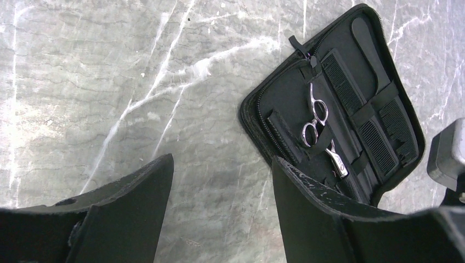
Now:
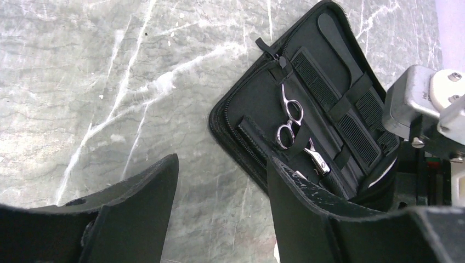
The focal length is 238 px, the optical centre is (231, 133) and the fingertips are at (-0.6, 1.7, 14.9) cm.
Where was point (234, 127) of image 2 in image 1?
[264, 119]
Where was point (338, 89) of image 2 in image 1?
[364, 94]
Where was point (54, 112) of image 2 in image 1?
[100, 84]
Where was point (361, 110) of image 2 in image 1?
[383, 118]
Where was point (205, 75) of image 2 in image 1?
[239, 66]
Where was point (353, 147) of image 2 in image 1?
[371, 154]
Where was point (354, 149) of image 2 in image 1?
[372, 156]
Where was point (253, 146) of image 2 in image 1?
[279, 139]
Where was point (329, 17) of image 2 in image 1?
[363, 22]
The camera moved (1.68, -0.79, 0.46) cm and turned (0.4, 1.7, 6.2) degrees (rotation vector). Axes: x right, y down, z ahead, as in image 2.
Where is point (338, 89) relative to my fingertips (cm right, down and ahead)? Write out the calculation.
Match in image 1: (364, 94)
Lens distortion: small
With the camera's turn undone = (364, 94) rotated by (-0.4, -1.7, -6.2) degrees = (350, 83)
Parallax in x = 350 − 338 = 12 px
Pixels from centre = 350 − 231 = 119 px
Depth = (focal length × move right − pixels from centre × move ahead) ÷ parallax = (238 × 1.68 − 119 × 0.46) ÷ 12 = (399.84 − 54.74) ÷ 12 = 345.1 ÷ 12 = 28.8 cm
Right of the camera = (x − centre x) × depth ÷ focal length = (338 − 231) × 28.8 ÷ 238 = 12.9 cm
Down from the camera = (y − centre y) × depth ÷ focal length = (89 − 133) × 28.8 ÷ 238 = -5.3 cm
From the fingertips = (right, down, depth) − fingertips = (12.9, -5.3, 28.8) − (-0.6, 1.7, 14.9) = (13.5, -7.0, 13.9) cm
Between the fingers? no
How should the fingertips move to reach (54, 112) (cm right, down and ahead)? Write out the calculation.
Match in image 1: (100, 84)
Lens distortion: small
With the camera's turn undone = (100, 84) rotated by (-0.4, -1.7, -6.2) degrees = (86, 100)
Parallax in x = 86 − 54 = 32 px
Pixels from centre = 86 − 231 = -145 px
Depth = (focal length × move right − pixels from centre × move ahead) ÷ parallax = (238 × 1.68 − (-145) × 0.46) ÷ 32 = (399.84 − (-66.7)) ÷ 32 = 466.54 ÷ 32 = 14.6 cm
Right of the camera ≈ -11.1 cm
Down from the camera ≈ -1.3 cm
From the fingertips = (right, down, depth) − fingertips = (-11.1, -1.3, 14.6) − (-0.6, 1.7, 14.9) = (-10.5, -3.0, -0.3) cm
Between the fingers? no
